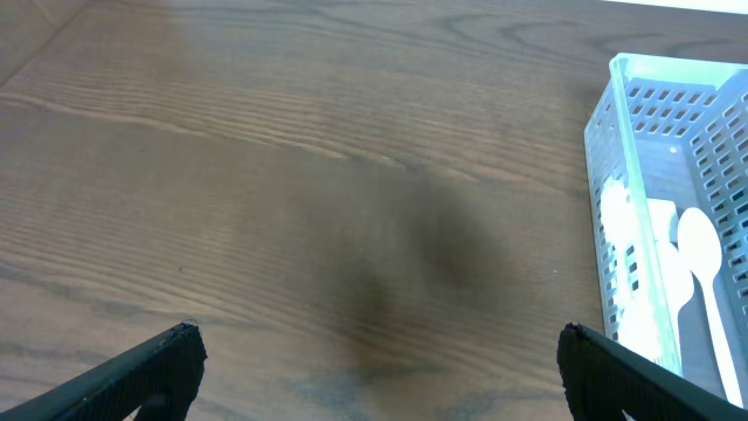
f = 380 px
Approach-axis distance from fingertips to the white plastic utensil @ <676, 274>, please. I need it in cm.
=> 19.2
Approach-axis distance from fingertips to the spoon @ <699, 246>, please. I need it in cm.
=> 20.7
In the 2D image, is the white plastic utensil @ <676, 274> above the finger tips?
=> yes
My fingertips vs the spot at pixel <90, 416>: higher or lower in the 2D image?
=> higher
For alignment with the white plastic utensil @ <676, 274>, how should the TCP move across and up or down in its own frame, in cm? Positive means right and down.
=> +25.4, +11.6
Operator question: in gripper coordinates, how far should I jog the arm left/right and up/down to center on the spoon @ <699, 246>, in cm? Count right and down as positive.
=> +27.8, +9.7
